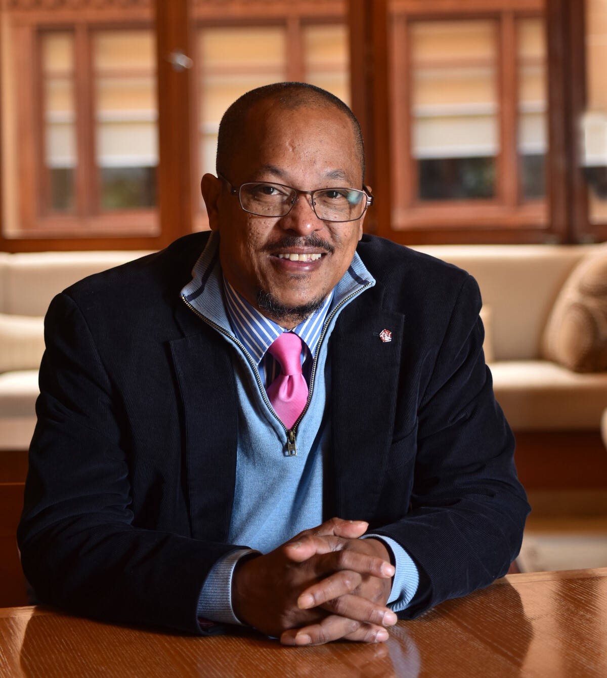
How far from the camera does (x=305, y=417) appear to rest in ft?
4.19

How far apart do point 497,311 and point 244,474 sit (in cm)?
328

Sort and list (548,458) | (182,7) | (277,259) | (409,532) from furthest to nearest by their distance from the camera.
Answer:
(182,7)
(548,458)
(277,259)
(409,532)

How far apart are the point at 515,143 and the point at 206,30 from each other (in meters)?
1.95

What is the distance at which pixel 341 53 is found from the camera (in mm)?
4945

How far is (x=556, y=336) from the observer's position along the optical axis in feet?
13.4

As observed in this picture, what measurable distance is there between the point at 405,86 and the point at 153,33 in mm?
1508

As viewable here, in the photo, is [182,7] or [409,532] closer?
[409,532]

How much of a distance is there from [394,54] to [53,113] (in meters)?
2.08

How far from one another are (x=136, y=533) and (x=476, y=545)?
445mm

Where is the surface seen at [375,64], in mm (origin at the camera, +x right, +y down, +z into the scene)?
(410, -1573, 4746)

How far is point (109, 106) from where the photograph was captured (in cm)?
501

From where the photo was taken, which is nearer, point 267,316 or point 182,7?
point 267,316

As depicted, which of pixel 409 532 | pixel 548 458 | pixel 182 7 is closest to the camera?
pixel 409 532

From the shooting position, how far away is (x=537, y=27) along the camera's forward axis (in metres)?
4.82

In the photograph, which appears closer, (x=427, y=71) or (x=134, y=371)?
(x=134, y=371)

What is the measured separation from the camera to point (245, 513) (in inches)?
50.7

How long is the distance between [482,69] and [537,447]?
7.89ft

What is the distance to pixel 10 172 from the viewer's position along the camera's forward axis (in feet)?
16.4

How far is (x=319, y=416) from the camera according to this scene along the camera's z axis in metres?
1.30

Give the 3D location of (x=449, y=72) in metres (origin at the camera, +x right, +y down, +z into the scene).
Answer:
(0.88, -1.59, 4.95)

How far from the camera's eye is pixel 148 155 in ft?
16.4

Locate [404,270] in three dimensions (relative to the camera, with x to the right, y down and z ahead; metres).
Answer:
(0.17, -0.12, 1.42)
